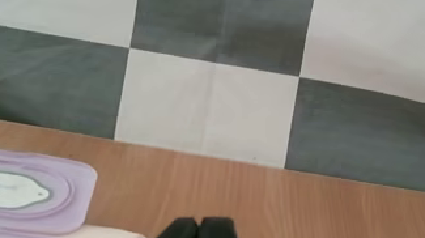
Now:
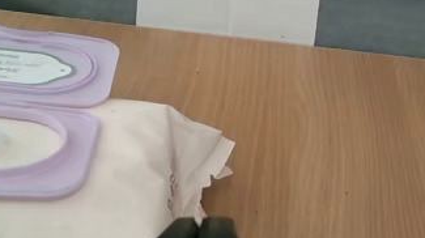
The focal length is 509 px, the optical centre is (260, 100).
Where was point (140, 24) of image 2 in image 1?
[118, 138]
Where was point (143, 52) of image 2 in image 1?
[118, 168]
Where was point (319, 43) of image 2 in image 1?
[289, 166]
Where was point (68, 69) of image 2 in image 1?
[46, 193]
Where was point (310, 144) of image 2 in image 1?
out of view
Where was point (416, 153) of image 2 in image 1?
out of view
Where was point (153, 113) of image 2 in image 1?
out of view
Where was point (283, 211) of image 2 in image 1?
out of view
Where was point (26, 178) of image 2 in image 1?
out of view
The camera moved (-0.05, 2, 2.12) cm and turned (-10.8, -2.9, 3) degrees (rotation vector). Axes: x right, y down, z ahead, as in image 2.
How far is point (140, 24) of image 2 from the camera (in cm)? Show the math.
Same point in image 1: (118, 138)
Lens distortion: small
Corrected for the turn = (118, 138) rotated by (10.8, 2.9, -3) degrees = (145, 49)
Parallax in y = 49 − 24 = 25 px
Pixels from centre = 49 − 100 = -51 px
Depth = (focal length × move down − pixels from centre × move ahead) ÷ parallax = (509 × 2 − (-51) × 2.12) ÷ 25 = (1018 − (-108.12)) ÷ 25 = 1126.12 ÷ 25 = 45.0 cm
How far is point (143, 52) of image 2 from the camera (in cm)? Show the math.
Same point in image 1: (118, 168)
Lens distortion: small
Corrected for the turn = (118, 168) rotated by (10.8, 2.9, -3) degrees = (148, 78)
Parallax in y = 78 − 52 = 26 px
Pixels from centre = 78 − 100 = -22 px
Depth = (focal length × move down − pixels from centre × move ahead) ÷ parallax = (509 × 2 − (-22) × 2.12) ÷ 26 = (1018 − (-46.64)) ÷ 26 = 1064.64 ÷ 26 = 40.9 cm
